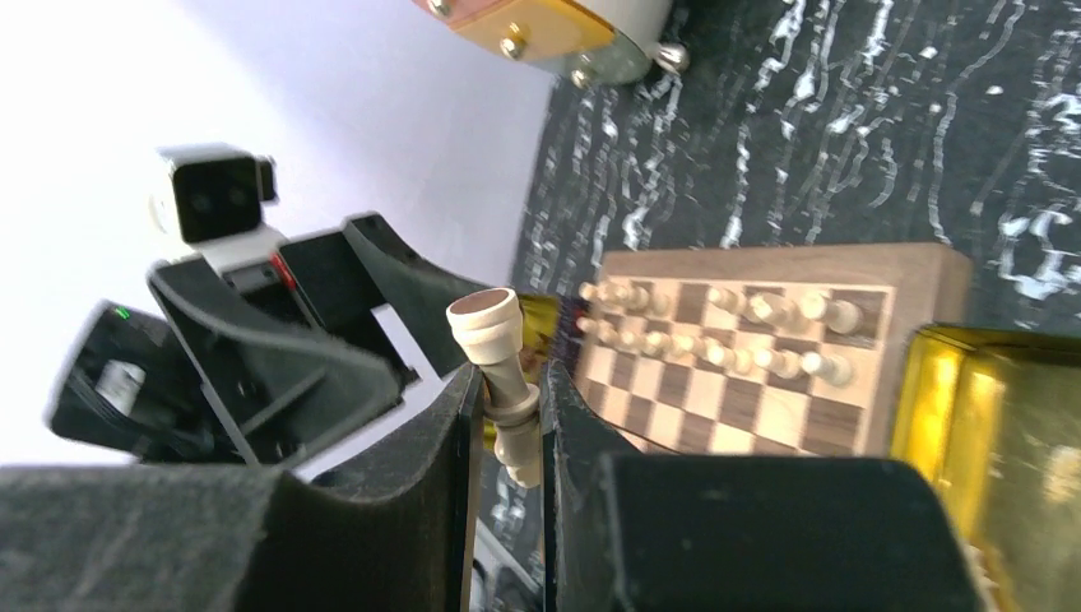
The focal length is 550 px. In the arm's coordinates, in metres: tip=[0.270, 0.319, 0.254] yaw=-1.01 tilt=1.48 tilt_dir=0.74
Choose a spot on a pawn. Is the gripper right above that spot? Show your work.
Pawn: pixel (831, 369)
Going straight down, the gripper lands at: (968, 462)
Offset right in the image: about -0.030 m
Offset up in the image: about 0.051 m
Image right, in the arm's axes = (cos(yaw), sin(yaw)) = (cos(-1.01), sin(-1.01)) = (0.532, -0.847)
Image up, in the arm's axes = (-sin(yaw), cos(yaw)) = (0.847, 0.532)
Move = offset right * image right + offset up * image up = -0.030 * (0.532, -0.847) + 0.051 * (0.847, 0.532) = (0.027, 0.053) m
Target = tip + move = (0.270, 0.319) + (0.027, 0.053) = (0.297, 0.372) m
Distance to move = sqrt(0.027^2 + 0.053^2) = 0.059 m
Lined up (within 0.02 m)? 0.059 >= 0.02, so no
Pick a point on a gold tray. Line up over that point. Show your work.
Gold tray: pixel (988, 411)
Going straight down, the gripper lands at: (968, 462)
Offset right in the image: about 0.015 m
Offset up in the image: about 0.020 m
Image right, in the arm's axes = (cos(yaw), sin(yaw)) = (cos(-1.01), sin(-1.01)) = (0.532, -0.847)
Image up, in the arm's axes = (-sin(yaw), cos(yaw)) = (0.847, 0.532)
Move = offset right * image right + offset up * image up = 0.015 * (0.532, -0.847) + 0.020 * (0.847, 0.532) = (0.025, -0.002) m
Target = tip + move = (0.270, 0.319) + (0.025, -0.002) = (0.295, 0.317) m
Distance to move = sqrt(0.025^2 + (-0.002)^2) = 0.025 m
Lined up before moving (within 0.02 m)? 0.025 >= 0.02, so no
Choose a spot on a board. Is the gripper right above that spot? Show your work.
Board: pixel (685, 407)
Going straight down, the gripper lands at: (968, 462)
Offset right in the image: about -0.147 m
Offset up in the image: about 0.067 m
Image right, in the arm's axes = (cos(yaw), sin(yaw)) = (cos(-1.01), sin(-1.01)) = (0.532, -0.847)
Image up, in the arm's axes = (-sin(yaw), cos(yaw)) = (0.847, 0.532)
Move = offset right * image right + offset up * image up = -0.147 * (0.532, -0.847) + 0.067 * (0.847, 0.532) = (-0.021, 0.160) m
Target = tip + move = (0.270, 0.319) + (-0.021, 0.160) = (0.249, 0.479) m
Distance to move = sqrt((-0.021)^2 + 0.160^2) = 0.161 m
Lined up (within 0.02 m)? 0.161 >= 0.02, so no
